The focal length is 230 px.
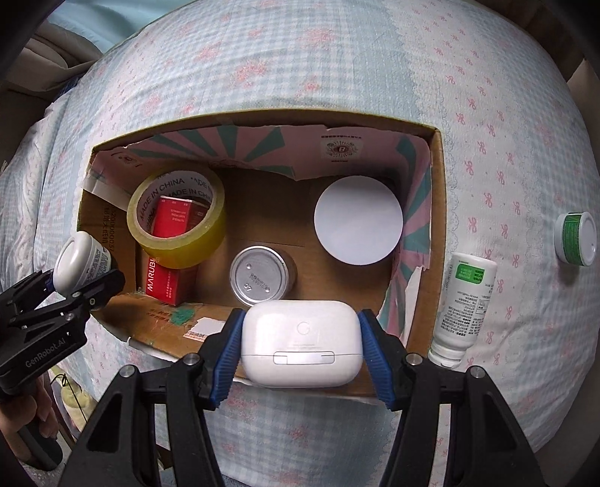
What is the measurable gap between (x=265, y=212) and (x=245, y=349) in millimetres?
149

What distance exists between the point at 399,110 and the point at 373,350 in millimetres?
230

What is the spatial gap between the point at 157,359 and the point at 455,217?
0.403m

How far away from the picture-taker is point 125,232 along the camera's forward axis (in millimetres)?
219

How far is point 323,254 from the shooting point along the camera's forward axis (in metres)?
0.213

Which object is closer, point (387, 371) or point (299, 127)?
point (387, 371)

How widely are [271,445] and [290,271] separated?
0.237m

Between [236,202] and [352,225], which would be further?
[236,202]

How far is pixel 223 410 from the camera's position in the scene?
235 millimetres

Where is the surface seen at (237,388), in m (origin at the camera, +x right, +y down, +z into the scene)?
(-0.074, 0.155, 0.233)

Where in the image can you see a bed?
(338, 67)

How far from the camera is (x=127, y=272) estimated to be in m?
0.225

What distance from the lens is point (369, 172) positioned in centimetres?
18.3

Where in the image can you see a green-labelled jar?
[576,240]

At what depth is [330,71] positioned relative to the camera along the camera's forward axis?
199 mm

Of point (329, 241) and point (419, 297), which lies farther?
point (329, 241)

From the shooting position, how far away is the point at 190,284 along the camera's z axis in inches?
8.85

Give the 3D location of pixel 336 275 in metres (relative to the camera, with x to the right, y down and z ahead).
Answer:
(0.033, 0.017, 0.211)

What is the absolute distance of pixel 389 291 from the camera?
0.185m

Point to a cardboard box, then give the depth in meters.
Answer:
(437, 210), 0.107 meters
